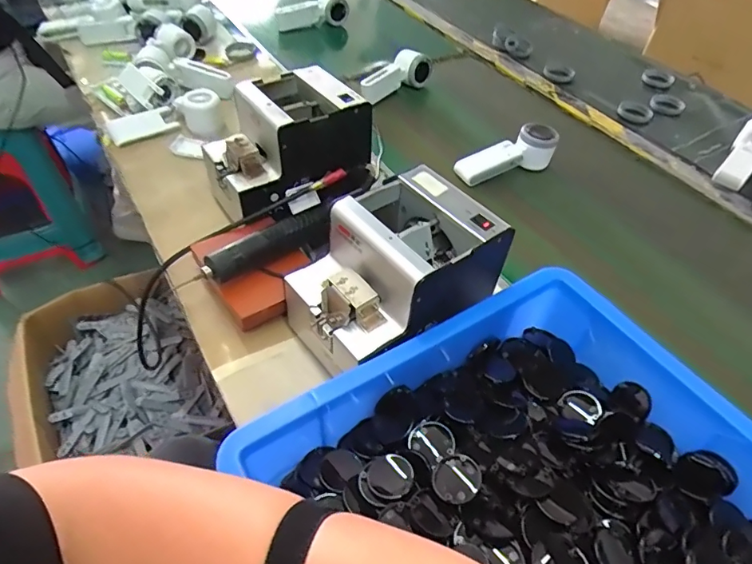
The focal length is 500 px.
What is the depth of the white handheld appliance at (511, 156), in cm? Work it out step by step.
Opposite edges: (464, 183), (557, 132)
Physical span ≈ 16.1 cm
Apparent span = √((557 - 464)² + (183 - 132)²) = 106 px
Distance from the camera = focal length · physical span / apparent span = 500 · 16.1 / 106 = 75.9 cm
